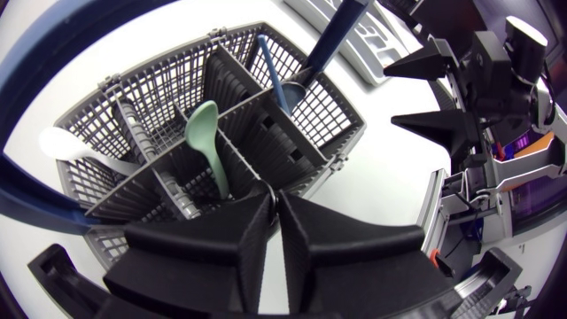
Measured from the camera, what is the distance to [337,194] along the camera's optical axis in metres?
0.270

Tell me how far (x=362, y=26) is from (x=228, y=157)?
25.74 inches

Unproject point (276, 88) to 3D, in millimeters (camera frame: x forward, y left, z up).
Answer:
(138, -1, 40)

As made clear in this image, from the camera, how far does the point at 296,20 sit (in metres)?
0.413

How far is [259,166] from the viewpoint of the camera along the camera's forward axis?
213 millimetres

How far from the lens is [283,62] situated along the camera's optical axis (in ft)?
0.650

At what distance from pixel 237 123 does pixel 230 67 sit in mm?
53

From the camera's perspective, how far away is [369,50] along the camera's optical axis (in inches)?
16.15

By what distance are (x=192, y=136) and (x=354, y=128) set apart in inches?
5.46

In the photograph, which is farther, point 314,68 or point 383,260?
point 314,68

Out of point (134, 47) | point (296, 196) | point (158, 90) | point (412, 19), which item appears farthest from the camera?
point (412, 19)

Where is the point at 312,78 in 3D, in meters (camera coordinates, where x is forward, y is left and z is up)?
(0.181, -0.035, 0.063)

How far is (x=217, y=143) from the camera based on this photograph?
0.138 meters

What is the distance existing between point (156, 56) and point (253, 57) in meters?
0.106

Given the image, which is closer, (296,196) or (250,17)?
(296,196)

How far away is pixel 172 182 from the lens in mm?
119

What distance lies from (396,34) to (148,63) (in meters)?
1.044

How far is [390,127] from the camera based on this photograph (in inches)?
14.89

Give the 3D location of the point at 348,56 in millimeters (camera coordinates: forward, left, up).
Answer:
(395, -163, 196)

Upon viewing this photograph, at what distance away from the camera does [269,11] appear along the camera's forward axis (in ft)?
1.295

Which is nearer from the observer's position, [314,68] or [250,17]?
[314,68]

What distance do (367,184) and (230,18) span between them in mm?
403

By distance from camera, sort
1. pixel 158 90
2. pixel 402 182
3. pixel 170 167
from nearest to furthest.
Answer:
pixel 170 167, pixel 158 90, pixel 402 182
